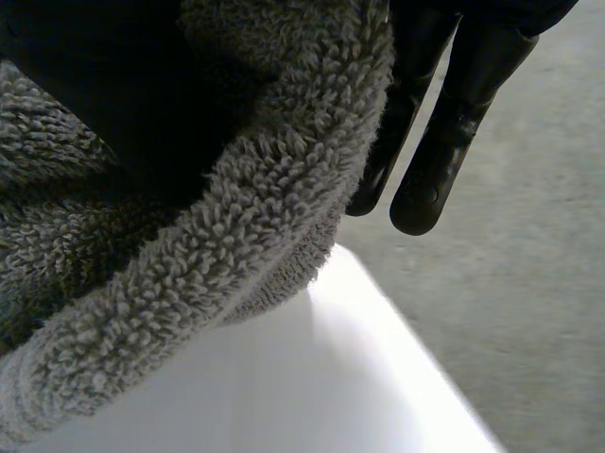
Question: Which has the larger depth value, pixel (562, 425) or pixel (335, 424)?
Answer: pixel (562, 425)

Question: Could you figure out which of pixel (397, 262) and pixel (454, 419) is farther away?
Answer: pixel (397, 262)

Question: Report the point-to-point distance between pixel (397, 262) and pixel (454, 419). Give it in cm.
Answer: 34.7 centimeters

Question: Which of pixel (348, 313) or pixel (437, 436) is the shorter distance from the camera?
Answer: pixel (437, 436)

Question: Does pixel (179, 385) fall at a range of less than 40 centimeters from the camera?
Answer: yes

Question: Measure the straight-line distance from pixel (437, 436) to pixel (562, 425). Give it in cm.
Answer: 67.2 centimeters

